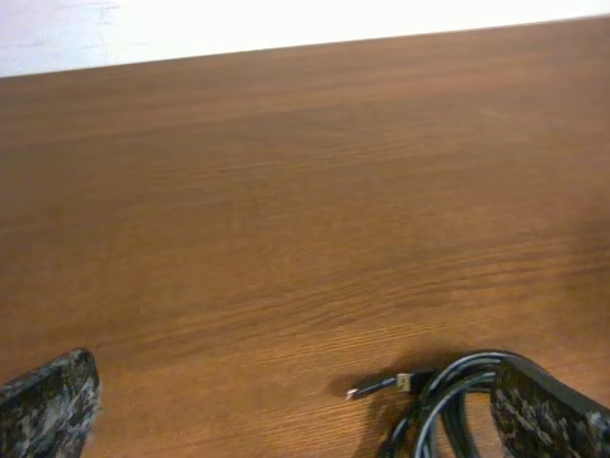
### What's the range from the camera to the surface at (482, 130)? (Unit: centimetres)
46.6 centimetres.

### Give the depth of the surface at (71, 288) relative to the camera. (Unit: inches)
13.2 inches.

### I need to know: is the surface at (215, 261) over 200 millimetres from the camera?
Yes.

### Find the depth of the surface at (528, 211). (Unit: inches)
15.4 inches.

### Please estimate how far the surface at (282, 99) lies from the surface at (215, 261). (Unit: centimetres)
24.1 centimetres.

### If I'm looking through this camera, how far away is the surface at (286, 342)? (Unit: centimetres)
30.7 centimetres.

